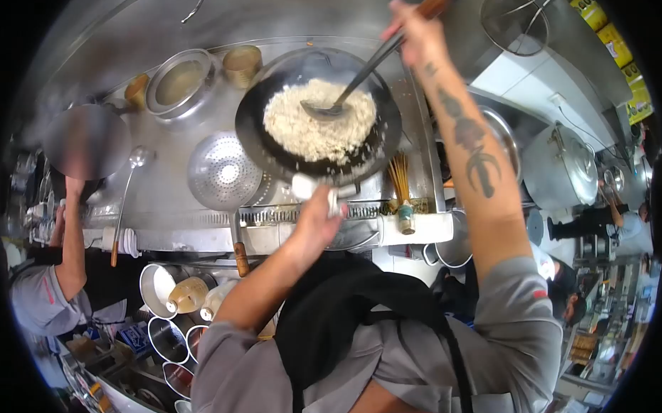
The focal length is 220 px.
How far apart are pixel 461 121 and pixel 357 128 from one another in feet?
1.301

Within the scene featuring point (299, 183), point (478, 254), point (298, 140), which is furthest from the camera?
point (298, 140)

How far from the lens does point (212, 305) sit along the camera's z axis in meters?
0.415

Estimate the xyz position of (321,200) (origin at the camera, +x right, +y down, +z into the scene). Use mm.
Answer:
(-17, -11, 386)

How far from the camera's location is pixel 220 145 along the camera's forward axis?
0.645m

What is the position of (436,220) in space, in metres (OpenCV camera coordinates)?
(0.365, 0.047, 0.692)

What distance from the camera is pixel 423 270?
4.663 feet

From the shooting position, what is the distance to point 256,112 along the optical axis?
1.772 ft

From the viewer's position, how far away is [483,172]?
0.234m

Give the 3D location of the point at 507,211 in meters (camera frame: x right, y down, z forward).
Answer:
(0.235, 0.006, 0.221)

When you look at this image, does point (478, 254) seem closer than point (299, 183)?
Yes

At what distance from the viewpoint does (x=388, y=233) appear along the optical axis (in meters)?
0.656

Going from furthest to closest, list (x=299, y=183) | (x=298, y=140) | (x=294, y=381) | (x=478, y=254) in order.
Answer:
1. (x=298, y=140)
2. (x=299, y=183)
3. (x=478, y=254)
4. (x=294, y=381)

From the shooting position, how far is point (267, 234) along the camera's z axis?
634 mm

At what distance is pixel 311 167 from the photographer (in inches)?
22.13

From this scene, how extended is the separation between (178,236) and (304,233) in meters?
0.541

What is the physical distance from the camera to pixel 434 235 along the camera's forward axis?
65.3cm

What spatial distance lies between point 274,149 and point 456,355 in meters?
0.580

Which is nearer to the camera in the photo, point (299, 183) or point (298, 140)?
point (299, 183)

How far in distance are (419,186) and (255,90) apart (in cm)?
66.9

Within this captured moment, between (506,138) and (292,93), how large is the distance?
0.791 metres

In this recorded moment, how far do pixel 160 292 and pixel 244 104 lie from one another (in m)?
0.694
